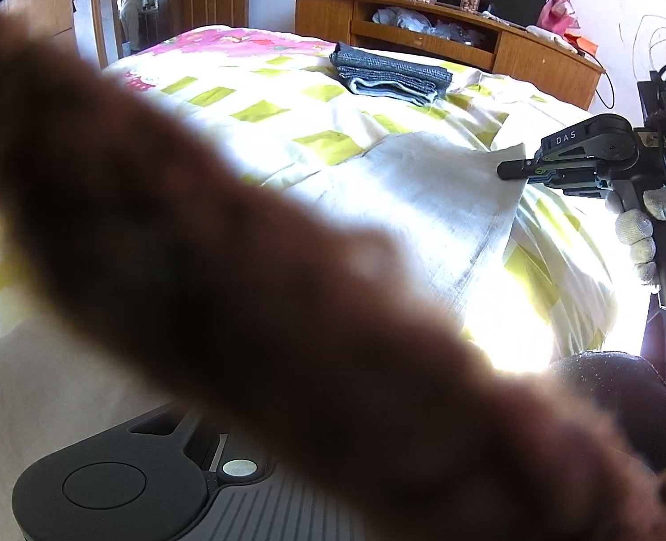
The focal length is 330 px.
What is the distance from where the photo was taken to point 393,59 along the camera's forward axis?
479mm

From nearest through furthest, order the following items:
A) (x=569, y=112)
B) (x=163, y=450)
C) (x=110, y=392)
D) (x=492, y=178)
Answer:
1. (x=163, y=450)
2. (x=110, y=392)
3. (x=492, y=178)
4. (x=569, y=112)

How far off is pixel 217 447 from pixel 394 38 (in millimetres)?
1461

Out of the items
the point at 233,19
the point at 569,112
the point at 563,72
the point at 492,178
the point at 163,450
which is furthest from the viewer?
the point at 233,19

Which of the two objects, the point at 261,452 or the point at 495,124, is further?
the point at 495,124

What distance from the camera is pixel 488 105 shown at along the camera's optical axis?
1.599ft

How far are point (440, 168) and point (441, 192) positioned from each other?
4.0 centimetres

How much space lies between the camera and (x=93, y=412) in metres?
0.125

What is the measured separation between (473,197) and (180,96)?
43.1 centimetres

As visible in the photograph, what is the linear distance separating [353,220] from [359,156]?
10.1cm

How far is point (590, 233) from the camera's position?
276 millimetres

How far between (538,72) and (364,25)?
0.754 meters

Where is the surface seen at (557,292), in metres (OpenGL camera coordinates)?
(0.178, -0.015, -0.220)

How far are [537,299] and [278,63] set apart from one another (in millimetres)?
596

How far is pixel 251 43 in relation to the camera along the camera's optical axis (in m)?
0.715

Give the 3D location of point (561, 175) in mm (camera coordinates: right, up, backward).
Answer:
(217, 94, -254)

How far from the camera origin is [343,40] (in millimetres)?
1252

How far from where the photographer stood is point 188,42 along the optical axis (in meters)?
0.823

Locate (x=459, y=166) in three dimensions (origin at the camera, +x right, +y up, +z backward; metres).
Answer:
(0.125, 0.106, -0.305)

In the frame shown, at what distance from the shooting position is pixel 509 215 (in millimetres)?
251

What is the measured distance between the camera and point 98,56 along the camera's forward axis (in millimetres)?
1659

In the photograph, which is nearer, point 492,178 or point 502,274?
point 502,274
